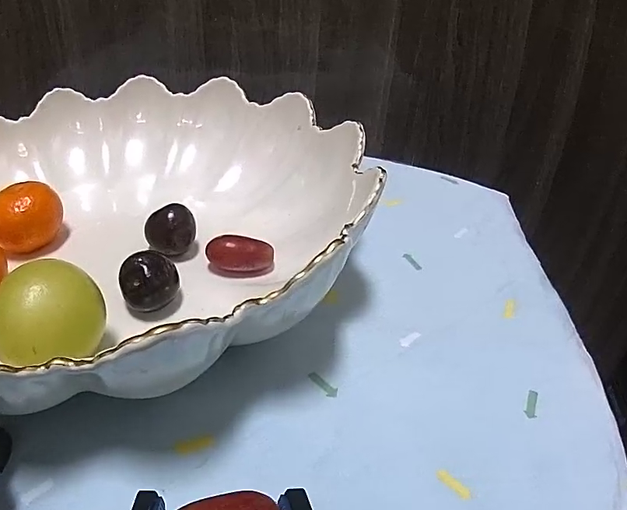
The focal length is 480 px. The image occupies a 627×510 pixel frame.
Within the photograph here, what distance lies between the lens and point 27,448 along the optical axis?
148 mm

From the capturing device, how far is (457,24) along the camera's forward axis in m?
0.46

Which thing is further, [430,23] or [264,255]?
[430,23]

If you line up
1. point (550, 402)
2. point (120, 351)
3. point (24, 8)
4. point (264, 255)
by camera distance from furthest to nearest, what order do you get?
point (24, 8) > point (264, 255) > point (550, 402) > point (120, 351)

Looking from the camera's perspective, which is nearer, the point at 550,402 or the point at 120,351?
the point at 120,351

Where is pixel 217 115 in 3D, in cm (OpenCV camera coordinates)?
(-6.1, -9.8, 32.0)

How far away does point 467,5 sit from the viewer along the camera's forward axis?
1.452 ft

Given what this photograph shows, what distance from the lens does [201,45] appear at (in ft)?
1.56

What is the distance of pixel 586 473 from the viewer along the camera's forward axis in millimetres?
162

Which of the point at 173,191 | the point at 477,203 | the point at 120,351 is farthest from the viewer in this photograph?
the point at 477,203

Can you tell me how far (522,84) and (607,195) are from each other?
18.9 centimetres

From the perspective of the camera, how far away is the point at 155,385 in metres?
0.14

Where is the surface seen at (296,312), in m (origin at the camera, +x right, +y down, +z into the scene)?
(-0.006, 0.020, 0.171)

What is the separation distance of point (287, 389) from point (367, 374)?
0.04 metres

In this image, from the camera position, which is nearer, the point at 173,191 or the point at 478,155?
the point at 173,191

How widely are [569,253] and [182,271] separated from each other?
0.55 m

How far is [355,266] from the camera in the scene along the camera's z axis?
10.51 inches

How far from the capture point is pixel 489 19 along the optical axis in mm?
448

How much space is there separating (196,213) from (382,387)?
0.16 m

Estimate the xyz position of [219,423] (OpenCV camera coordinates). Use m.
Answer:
(-0.035, 0.064, 0.172)

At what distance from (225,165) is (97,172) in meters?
0.09

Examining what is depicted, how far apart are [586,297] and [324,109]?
0.45 m

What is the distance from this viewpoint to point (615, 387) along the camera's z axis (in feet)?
2.08
